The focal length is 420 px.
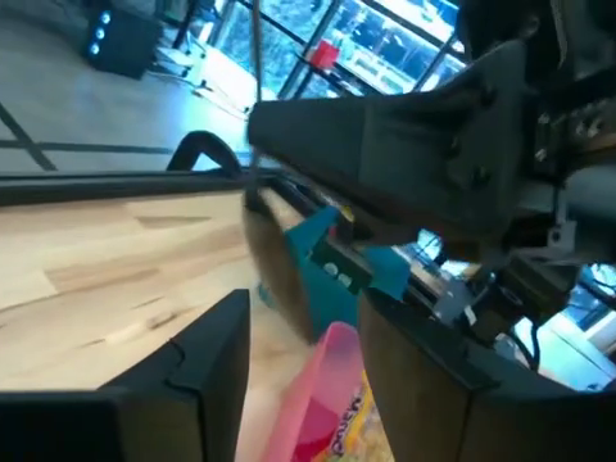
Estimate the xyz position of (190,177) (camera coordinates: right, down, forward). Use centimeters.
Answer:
(-14.4, -6.5, 50.1)

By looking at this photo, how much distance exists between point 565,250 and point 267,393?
0.760 feet

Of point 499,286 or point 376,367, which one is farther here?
point 499,286

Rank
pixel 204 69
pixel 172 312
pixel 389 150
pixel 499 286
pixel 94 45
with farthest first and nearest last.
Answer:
pixel 204 69 → pixel 94 45 → pixel 499 286 → pixel 172 312 → pixel 389 150

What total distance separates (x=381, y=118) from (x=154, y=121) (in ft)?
10.12

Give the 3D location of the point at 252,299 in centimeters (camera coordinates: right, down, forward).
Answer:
(-5.4, 6.6, 39.4)

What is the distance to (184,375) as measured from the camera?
6.0 centimetres

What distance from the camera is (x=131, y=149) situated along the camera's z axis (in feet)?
7.72

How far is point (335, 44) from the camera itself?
14.536ft

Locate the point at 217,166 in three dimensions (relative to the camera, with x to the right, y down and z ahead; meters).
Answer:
(-0.129, -0.092, 0.584)

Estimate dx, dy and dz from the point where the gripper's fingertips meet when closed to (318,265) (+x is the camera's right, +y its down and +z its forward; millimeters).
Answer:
(9, 12, 284)

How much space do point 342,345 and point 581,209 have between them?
0.20m

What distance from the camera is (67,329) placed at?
0.828 feet

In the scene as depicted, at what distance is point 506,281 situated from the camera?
0.54m

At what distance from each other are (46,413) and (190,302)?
32.2 centimetres

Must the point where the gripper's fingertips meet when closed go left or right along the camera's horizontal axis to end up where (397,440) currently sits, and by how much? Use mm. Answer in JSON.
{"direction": "right", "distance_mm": 17}

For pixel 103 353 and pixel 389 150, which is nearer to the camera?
pixel 389 150

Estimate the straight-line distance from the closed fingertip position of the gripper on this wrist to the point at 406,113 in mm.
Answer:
70

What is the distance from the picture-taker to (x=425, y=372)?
0.07 meters

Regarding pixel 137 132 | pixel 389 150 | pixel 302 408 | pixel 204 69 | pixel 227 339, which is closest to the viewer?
pixel 227 339

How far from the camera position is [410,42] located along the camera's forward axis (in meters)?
4.31

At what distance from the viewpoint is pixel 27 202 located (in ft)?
1.04

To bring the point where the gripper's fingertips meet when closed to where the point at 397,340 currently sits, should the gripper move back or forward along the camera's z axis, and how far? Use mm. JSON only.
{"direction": "back", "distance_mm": 26}

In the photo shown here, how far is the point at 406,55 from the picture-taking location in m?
4.33

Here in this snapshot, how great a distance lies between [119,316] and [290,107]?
224 millimetres

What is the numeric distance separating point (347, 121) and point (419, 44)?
4676 mm
